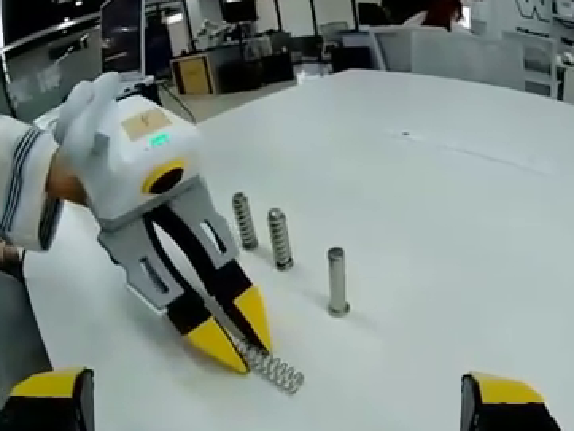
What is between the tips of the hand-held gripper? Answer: A loose metal spring is between the tips of the hand-held gripper.
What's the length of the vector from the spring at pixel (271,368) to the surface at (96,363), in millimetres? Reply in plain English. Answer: The real-world distance between the spring at pixel (271,368) and the surface at (96,363) is approximately 151 mm.
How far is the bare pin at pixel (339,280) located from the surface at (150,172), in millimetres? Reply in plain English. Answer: The distance of the bare pin at pixel (339,280) from the surface at (150,172) is about 145 mm.
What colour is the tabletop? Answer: The tabletop is white.
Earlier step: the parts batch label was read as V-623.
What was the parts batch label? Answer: The parts batch label was V-623.
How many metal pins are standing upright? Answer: Three pins
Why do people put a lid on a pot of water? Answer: A lid traps heat so the water boils faster.
